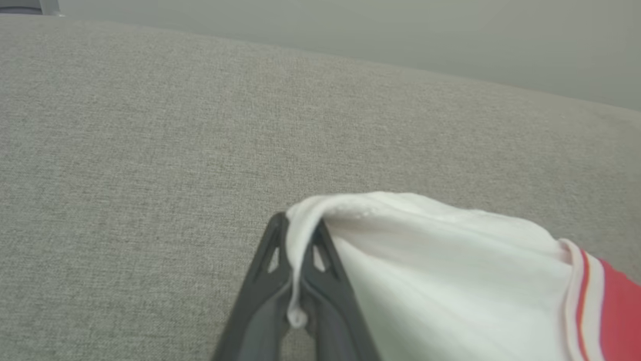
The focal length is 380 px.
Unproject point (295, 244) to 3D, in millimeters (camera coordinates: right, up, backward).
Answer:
(-6, -14, -84)

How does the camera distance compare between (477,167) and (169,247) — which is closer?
(169,247)

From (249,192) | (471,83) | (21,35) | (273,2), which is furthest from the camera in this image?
(273,2)

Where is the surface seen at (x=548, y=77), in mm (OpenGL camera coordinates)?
(374, 169, -659)

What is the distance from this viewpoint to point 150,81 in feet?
0.87

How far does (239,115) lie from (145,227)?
4.30 inches

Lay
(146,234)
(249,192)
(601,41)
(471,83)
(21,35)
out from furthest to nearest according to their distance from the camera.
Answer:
(601,41) > (471,83) > (21,35) > (249,192) > (146,234)

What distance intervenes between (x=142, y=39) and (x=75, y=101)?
11.3 centimetres

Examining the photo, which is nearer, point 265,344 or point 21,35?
point 265,344

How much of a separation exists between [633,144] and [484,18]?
0.30m

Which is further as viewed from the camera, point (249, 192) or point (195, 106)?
point (195, 106)

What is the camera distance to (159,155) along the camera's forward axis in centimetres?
21.2

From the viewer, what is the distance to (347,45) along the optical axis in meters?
0.60

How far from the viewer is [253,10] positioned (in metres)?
0.56

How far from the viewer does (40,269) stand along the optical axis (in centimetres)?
15.0

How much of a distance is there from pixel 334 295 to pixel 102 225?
0.474 feet

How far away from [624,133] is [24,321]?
0.50 meters

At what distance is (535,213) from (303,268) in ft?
0.73

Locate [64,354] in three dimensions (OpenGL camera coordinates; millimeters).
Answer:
(-99, -67, -131)

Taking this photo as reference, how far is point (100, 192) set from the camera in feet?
0.61

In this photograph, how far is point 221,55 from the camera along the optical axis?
0.33 meters

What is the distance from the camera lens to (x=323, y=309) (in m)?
0.07

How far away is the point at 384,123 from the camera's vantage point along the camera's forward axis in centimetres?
28.9
